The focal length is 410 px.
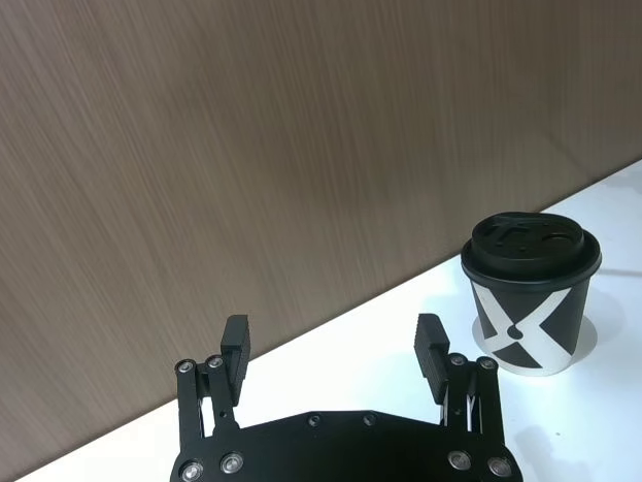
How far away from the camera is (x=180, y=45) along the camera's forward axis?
0.308m

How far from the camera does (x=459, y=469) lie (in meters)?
0.121

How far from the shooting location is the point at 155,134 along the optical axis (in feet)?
1.045

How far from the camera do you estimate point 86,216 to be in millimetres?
315

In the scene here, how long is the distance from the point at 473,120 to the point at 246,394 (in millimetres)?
374

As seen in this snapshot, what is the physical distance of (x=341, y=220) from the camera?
41.7 cm

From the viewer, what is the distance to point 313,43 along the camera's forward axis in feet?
1.154

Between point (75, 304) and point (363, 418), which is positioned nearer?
point (363, 418)

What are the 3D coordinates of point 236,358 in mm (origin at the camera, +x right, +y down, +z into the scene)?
(-35, 49, 167)

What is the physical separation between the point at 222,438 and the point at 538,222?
0.870ft

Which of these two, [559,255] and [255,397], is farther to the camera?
[255,397]

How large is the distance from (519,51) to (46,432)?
0.609 metres

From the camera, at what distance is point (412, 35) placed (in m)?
0.389

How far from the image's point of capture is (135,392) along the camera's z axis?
1.235 feet

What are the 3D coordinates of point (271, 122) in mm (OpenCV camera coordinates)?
(-43, -104, 356)

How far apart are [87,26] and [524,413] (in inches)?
16.05

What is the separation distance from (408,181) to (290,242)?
14.6cm

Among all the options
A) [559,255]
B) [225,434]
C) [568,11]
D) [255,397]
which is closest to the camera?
[225,434]

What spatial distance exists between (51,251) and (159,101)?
14.3 centimetres

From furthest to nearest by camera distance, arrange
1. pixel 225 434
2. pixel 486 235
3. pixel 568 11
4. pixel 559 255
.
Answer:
pixel 568 11 > pixel 486 235 > pixel 559 255 > pixel 225 434

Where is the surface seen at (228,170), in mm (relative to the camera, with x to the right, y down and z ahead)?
(-81, -61, 353)

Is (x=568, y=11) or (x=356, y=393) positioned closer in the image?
(x=356, y=393)

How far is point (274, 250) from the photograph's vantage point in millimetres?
394
